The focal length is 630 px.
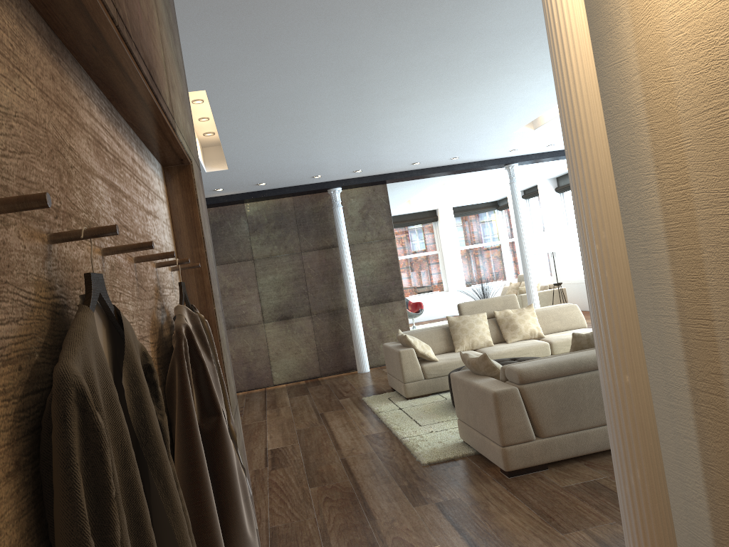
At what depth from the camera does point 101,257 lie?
119cm

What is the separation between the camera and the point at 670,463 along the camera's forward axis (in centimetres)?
273

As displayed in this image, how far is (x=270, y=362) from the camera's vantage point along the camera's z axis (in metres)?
9.87

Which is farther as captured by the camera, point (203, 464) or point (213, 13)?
point (213, 13)

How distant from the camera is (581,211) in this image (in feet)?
8.02

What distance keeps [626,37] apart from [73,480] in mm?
2608

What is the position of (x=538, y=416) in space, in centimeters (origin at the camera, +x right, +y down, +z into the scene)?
(116, 95, 421)

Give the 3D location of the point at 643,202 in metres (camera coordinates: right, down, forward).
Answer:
(1.16, -0.29, 2.62)

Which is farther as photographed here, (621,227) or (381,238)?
(381,238)

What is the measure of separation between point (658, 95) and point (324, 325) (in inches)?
313

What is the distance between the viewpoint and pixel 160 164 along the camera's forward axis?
2.25 metres

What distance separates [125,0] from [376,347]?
9.04 meters

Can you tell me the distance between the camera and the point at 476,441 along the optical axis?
4668 millimetres

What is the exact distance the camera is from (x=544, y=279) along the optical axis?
1585cm

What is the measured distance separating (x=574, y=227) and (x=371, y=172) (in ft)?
21.2

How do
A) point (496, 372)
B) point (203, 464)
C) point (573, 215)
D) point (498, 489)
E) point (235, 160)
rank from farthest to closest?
1. point (573, 215)
2. point (235, 160)
3. point (496, 372)
4. point (498, 489)
5. point (203, 464)

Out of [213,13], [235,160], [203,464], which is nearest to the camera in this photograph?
[203,464]

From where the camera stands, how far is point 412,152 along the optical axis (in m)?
8.36

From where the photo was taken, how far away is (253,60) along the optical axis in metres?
4.16

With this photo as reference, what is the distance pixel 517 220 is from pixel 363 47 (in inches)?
259

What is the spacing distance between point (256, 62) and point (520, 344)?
471 cm

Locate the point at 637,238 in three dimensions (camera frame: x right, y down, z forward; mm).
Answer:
(1168, -151, 2701)

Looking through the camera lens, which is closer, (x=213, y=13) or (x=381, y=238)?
(x=213, y=13)
